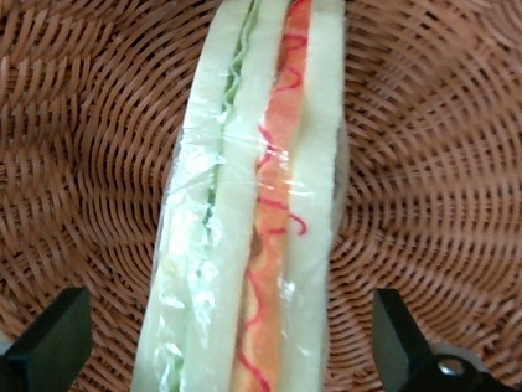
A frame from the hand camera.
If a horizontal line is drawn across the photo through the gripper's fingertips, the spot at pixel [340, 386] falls below it.
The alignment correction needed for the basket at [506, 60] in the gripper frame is 10.6 cm to the right and 7.9 cm up.
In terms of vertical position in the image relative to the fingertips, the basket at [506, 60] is further up.
